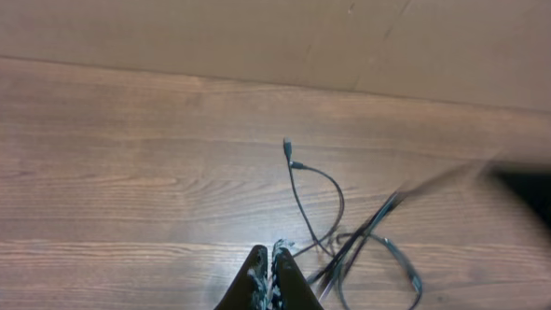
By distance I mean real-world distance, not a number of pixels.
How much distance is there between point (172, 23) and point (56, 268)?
47.3 centimetres

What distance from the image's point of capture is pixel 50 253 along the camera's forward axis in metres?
0.495

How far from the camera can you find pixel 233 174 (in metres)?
0.616

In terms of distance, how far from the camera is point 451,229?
2.141 feet

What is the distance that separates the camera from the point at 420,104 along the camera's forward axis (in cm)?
79.8

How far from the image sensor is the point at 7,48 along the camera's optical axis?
24.45 inches

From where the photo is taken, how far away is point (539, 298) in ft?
2.038

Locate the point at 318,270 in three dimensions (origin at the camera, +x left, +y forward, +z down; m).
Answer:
(-0.080, 0.564, 0.214)

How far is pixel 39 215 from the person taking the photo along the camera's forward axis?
51.6 centimetres

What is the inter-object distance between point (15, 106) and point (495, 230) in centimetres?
104.3

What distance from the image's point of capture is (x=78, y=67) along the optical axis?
0.657 metres

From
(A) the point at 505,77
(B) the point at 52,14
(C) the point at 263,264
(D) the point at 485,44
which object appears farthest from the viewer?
(A) the point at 505,77

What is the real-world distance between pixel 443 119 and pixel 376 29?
342 millimetres

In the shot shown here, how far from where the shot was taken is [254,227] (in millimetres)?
577

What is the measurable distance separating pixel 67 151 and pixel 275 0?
481 mm

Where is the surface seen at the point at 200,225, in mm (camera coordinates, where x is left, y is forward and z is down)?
(138, 559, 130)

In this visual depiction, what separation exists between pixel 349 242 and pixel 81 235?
48.7 cm

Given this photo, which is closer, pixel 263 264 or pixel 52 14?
pixel 263 264

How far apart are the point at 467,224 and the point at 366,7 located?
0.508 metres

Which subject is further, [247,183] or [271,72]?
[271,72]

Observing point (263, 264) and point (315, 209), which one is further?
point (315, 209)

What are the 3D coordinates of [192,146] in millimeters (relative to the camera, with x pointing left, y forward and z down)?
(171, 626, -18)

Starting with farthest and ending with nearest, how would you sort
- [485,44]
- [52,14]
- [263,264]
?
[485,44] → [52,14] → [263,264]
